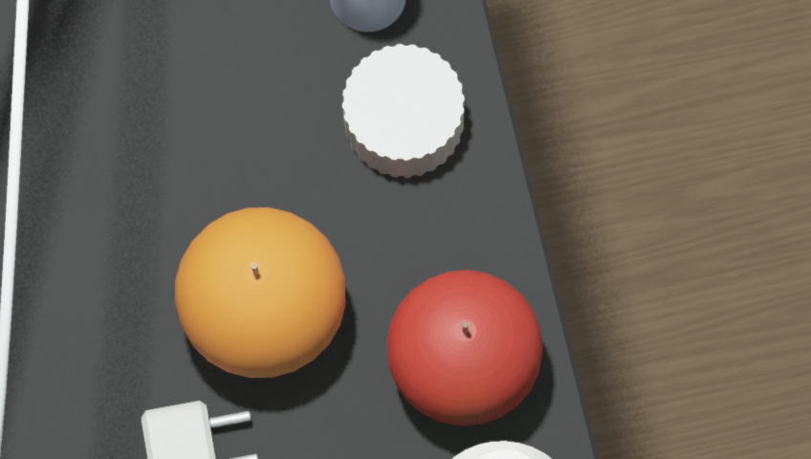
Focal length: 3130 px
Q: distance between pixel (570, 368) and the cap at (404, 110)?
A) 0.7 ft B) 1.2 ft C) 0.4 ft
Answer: C
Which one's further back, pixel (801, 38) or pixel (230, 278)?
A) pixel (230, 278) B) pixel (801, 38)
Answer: B
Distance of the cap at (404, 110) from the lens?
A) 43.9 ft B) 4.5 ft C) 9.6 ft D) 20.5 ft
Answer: B
